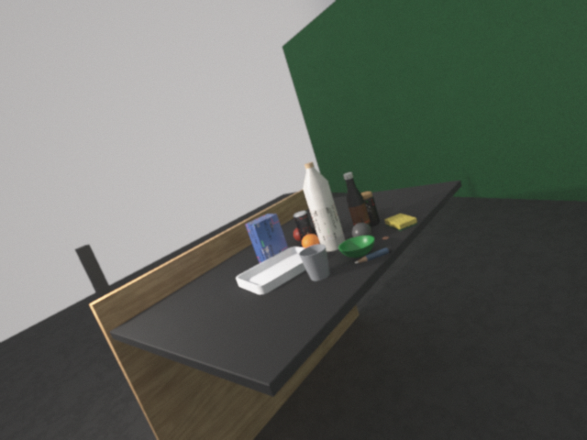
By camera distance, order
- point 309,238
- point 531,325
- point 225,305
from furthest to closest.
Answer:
point 531,325 → point 309,238 → point 225,305

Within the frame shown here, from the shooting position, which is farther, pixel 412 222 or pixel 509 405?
pixel 509 405

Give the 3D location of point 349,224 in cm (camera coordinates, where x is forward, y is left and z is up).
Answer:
(150.1, -23.3, -1.7)

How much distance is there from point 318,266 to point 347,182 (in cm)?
36.6

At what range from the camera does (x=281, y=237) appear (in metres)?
1.341

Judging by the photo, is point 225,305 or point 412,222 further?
point 412,222

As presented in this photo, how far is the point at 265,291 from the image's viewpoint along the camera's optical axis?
109.9cm

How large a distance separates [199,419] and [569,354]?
5.059ft

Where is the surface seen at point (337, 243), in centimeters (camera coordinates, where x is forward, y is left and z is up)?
(126.3, -15.4, -8.1)

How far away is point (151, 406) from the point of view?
129.5 cm

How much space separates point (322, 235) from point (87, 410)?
6.663 feet

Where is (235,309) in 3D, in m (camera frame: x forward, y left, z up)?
(1.061, 0.170, -0.261)

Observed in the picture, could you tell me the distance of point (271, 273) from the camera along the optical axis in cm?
123.6

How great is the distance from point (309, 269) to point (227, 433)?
931 millimetres

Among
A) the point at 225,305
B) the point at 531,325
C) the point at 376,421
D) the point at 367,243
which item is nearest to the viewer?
the point at 225,305

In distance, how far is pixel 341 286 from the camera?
0.987 m

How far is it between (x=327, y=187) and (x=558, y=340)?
129.2 centimetres

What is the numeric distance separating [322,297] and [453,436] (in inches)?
34.10

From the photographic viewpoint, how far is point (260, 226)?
1292 millimetres

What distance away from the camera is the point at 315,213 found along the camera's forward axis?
1.245 m

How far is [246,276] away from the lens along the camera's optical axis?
4.120 feet

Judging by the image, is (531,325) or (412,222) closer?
(412,222)

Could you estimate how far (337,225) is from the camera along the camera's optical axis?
4.133 feet
